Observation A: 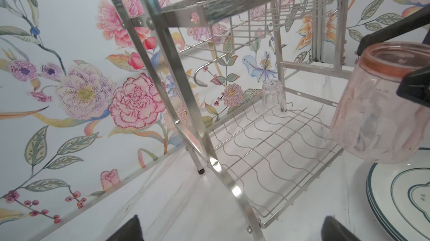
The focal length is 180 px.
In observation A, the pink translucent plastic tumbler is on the right.
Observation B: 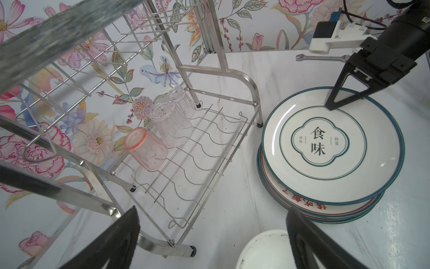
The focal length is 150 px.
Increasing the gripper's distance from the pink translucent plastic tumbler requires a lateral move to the right.
